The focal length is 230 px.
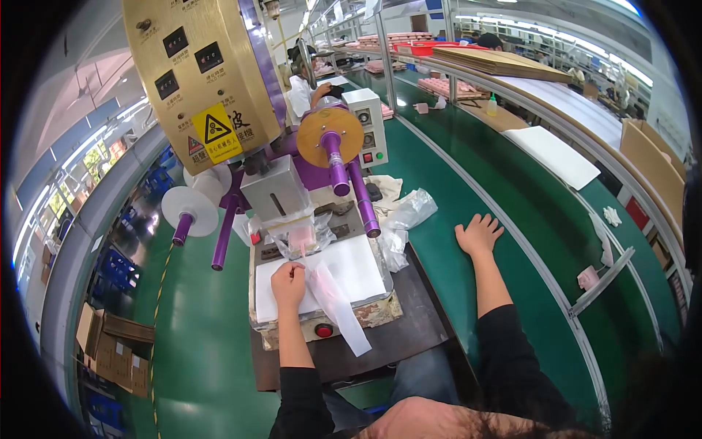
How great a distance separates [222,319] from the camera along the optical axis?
1774 mm

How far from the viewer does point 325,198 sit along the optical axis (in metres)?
0.739

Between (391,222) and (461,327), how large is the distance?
0.361 m

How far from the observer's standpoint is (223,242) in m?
0.457

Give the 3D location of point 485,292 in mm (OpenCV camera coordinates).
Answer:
(294, 175, 438)

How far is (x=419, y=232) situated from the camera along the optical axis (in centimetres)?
64.7

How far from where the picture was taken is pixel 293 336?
1.465ft

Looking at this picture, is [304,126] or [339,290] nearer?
[304,126]

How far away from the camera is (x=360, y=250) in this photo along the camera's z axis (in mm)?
600

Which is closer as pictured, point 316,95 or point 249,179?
point 249,179

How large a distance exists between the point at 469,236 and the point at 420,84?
1.568 m

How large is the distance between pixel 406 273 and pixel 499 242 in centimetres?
28.8

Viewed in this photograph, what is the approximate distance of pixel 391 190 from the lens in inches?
29.54

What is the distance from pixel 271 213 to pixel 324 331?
317 millimetres

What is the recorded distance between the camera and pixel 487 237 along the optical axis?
537 millimetres

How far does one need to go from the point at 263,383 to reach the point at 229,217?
1.528ft

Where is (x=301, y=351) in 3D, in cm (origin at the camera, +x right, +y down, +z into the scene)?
(-12.7, 30.6, 43.6)

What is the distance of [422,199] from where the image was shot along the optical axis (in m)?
0.626

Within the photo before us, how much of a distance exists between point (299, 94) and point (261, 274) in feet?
4.449

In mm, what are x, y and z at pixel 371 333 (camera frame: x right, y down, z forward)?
(37, 301, 528)

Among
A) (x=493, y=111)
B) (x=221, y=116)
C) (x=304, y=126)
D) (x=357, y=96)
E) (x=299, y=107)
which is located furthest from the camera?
(x=299, y=107)

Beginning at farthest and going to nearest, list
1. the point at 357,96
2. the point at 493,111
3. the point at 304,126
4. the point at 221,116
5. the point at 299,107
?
the point at 299,107
the point at 493,111
the point at 357,96
the point at 304,126
the point at 221,116
